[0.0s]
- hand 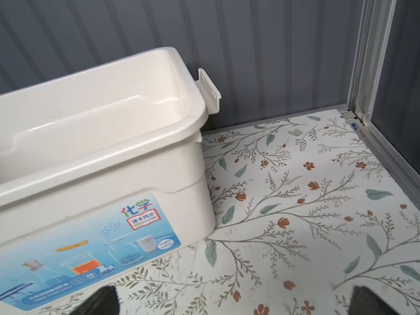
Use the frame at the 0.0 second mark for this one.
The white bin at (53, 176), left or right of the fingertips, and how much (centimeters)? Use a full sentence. I need to move sideways to line up with the white bin at (53, 176), and the move is 12.6 centimetres left.
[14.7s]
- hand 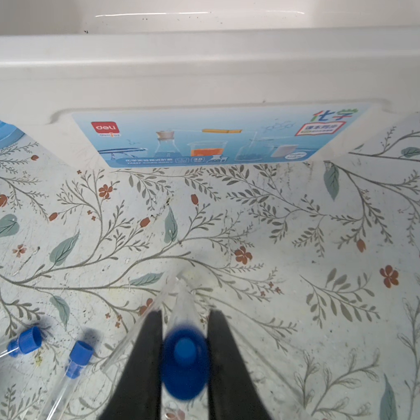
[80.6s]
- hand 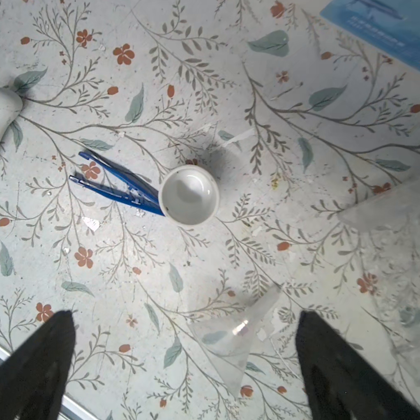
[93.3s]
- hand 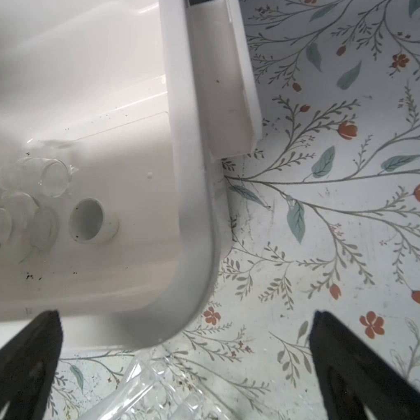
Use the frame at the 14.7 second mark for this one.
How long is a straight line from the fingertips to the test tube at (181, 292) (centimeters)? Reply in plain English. Distance from the fingertips to the test tube at (181, 292): 14.7 centimetres.
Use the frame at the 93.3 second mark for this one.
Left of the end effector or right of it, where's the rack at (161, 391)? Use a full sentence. Compared with the jaws, the rack at (161, 391) is off to the left.
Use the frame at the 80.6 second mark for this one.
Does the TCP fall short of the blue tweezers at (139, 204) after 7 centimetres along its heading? yes
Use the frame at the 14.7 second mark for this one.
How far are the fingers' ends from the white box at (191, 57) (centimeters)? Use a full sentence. The white box at (191, 57) sits 9.0 centimetres from the gripper's fingertips.
